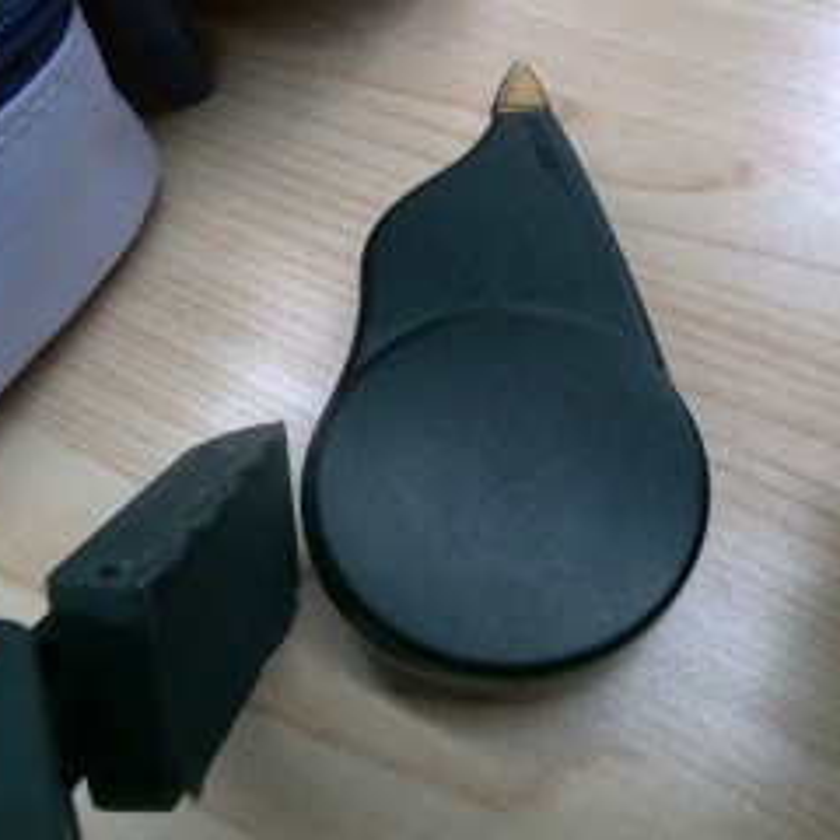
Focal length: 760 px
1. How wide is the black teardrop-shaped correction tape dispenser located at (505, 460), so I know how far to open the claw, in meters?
0.049 m
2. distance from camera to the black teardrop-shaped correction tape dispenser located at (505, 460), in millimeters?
91 mm
